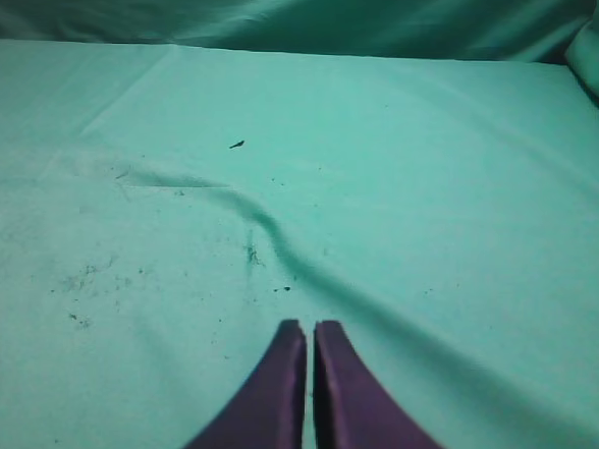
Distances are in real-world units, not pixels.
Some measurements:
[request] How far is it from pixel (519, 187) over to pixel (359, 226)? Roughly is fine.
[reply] ~6 inches
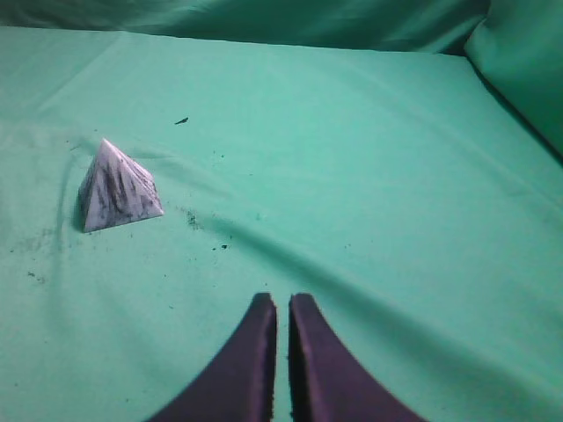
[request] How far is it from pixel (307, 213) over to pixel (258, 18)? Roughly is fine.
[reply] ~18 inches
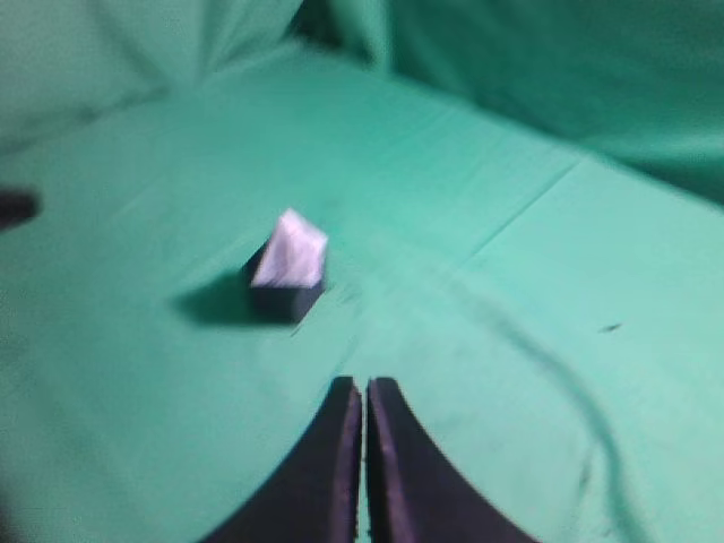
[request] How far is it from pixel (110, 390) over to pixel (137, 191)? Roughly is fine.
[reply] ~13 inches
